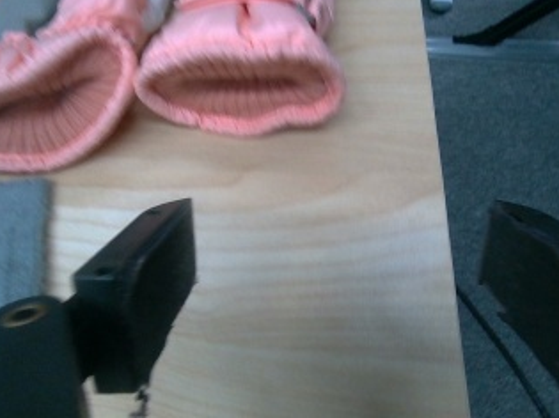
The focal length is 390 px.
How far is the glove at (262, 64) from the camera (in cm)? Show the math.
Physical span ≈ 8.6 cm
Edges: (141, 64), (338, 64)
Span in the image = 338 - 141 = 197 px
Distance = focal length * physical span / span in the image = 390 * 8.6 / 197 = 17.0 cm
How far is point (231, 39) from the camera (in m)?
0.157
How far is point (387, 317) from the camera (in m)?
0.150
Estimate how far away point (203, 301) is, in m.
0.156
